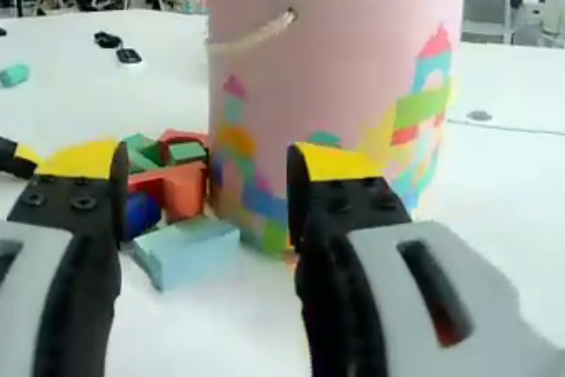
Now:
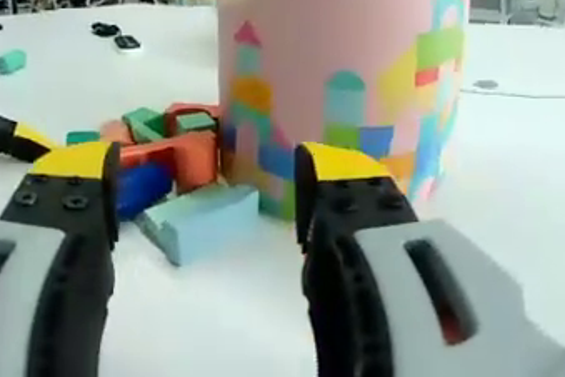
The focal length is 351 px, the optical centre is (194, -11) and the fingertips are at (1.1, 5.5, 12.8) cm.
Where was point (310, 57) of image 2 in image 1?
[293, 113]
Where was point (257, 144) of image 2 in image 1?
[242, 184]
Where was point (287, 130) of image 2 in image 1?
[269, 177]
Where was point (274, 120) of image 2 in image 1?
[257, 167]
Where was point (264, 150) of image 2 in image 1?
[247, 191]
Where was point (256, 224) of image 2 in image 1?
[238, 258]
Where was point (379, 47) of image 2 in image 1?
[359, 107]
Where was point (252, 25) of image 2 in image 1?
[239, 80]
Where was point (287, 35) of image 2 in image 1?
[272, 92]
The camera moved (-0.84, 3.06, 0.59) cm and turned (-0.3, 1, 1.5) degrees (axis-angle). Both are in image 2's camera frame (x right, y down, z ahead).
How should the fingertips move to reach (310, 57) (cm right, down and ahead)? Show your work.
In image 1: (293, 113)
Lens distortion: too large to triangulate
Estimated depth ≈ 17.1 cm
Right of the camera ≈ 6.0 cm
Down from the camera ≈ 3.5 cm
From the fingertips = (right, down, depth) - fingertips = (6.0, 3.5, 17.1) - (1.1, 5.5, 12.8) = (4.9, -2.0, 4.3) cm
Between the fingers? no
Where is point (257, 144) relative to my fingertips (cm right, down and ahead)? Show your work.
In image 1: (242, 184)
Lens distortion: too large to triangulate
Estimated depth ≈ 19.8 cm
Right of the camera ≈ 3.9 cm
Down from the camera ≈ 9.5 cm
From the fingertips = (right, down, depth) - fingertips = (3.9, 9.5, 19.8) - (1.1, 5.5, 12.8) = (2.8, 4.0, 7.0) cm
Between the fingers? no
